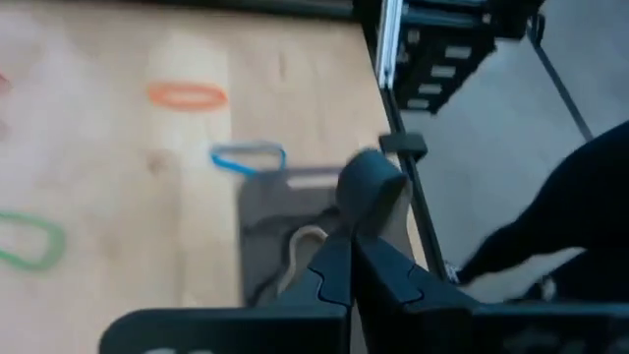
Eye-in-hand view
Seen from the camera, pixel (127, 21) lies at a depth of 14in.
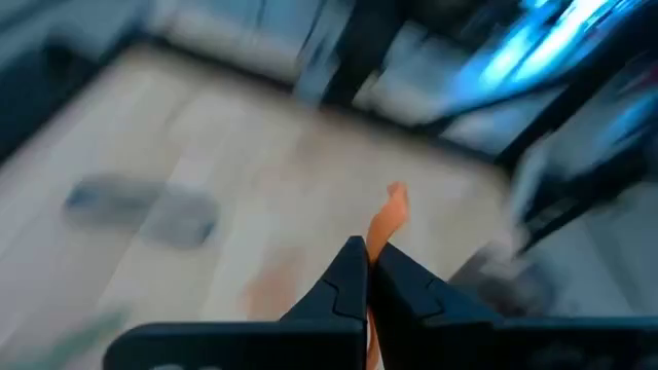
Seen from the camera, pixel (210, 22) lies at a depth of 24in.
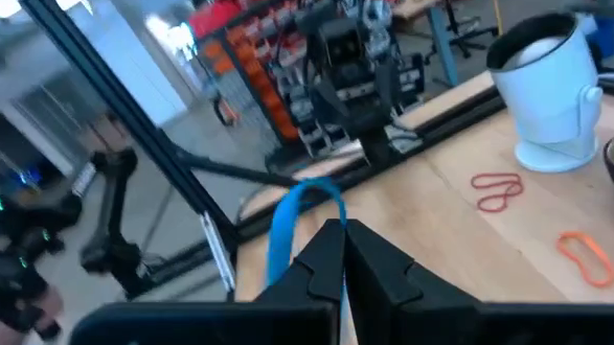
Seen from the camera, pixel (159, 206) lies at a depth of 142in.
